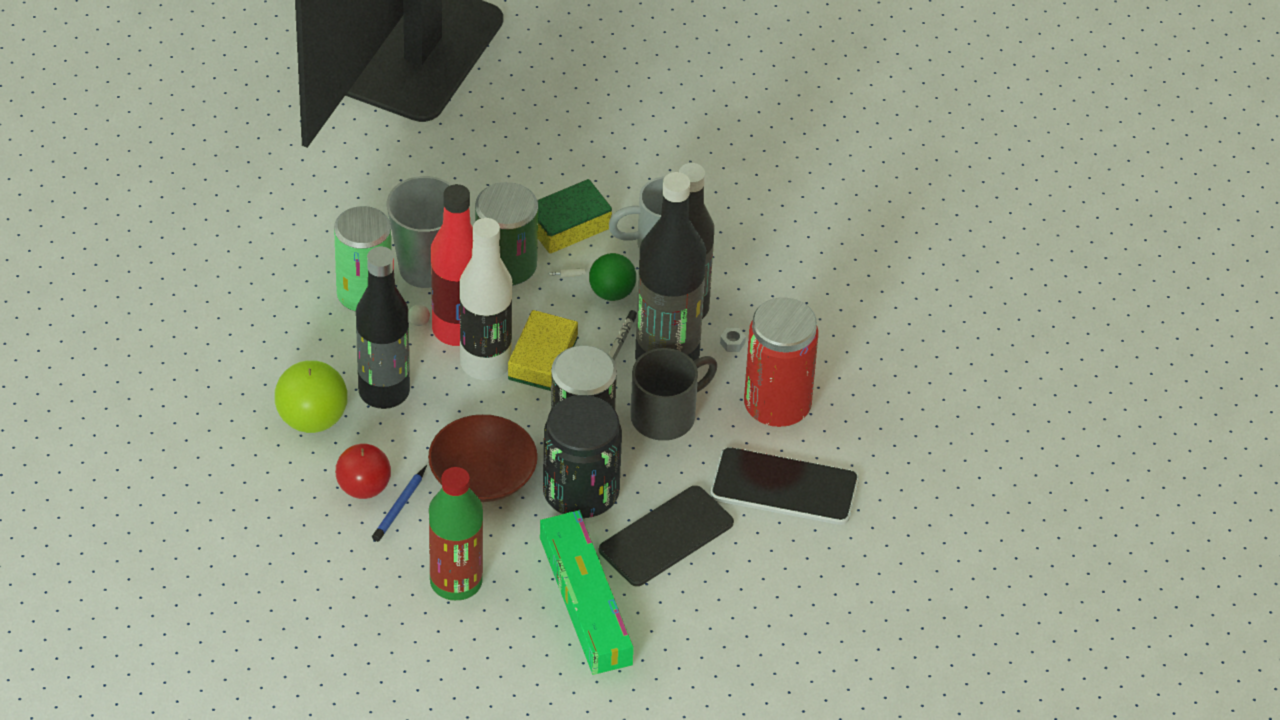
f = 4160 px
What depth does the camera see the cup located at (416,225) at (m)? Answer: 4.93
Length of the straight line joining the sponge located at (540,348) and pixel (549,469) (m)? Answer: 0.21
How far is pixel (624,18) from where the picture was taken (m)? Answer: 5.23
Based on this photo, what's the distance between pixel (843,293) and the bottle located at (455,538) (m)? Answer: 0.66
how far away is the cup located at (416,225) from the nut located at (732,344)
Measure in m. Answer: 0.41
